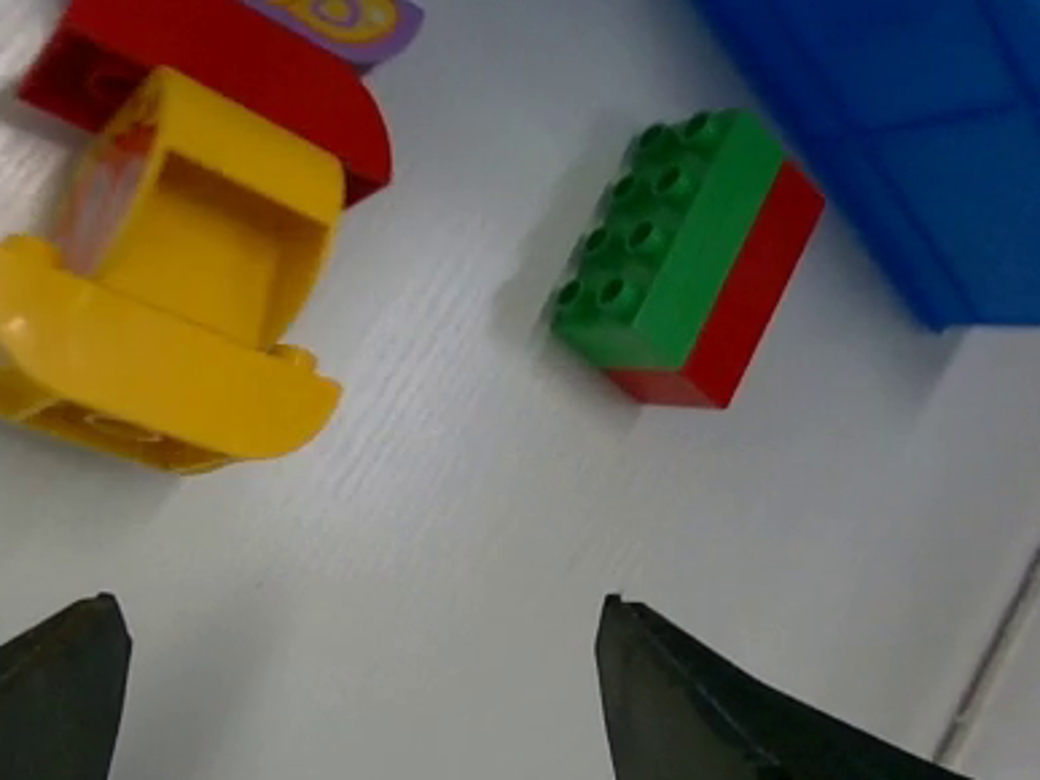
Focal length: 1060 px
Q: Judging by the photo, is the yellow lego @ [122, 334] more to the left or more to the right than the green lego @ [654, 259]?
A: left
Q: Centring the red lego @ [721, 359] horizontally in the frame: does it need to travel right or left?
A: left
Q: What depth direction, closer to the camera or farther from it, takes the green lego @ [654, 259] to the yellow lego @ [122, 334]?
A: closer
